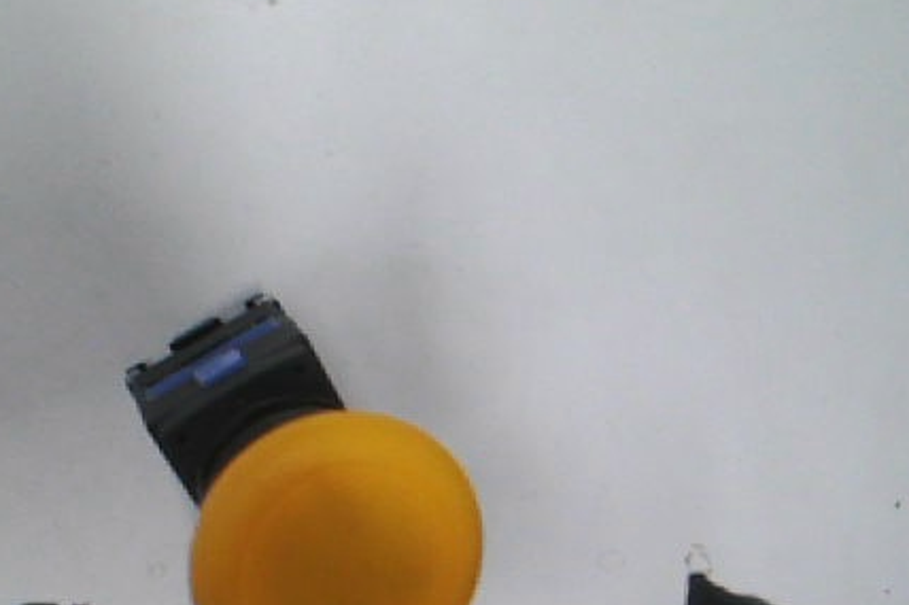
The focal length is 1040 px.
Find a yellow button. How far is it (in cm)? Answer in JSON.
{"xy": [338, 538], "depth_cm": 12.9}
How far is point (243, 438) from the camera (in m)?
0.161
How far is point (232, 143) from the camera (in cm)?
18.5
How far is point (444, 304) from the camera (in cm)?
20.6
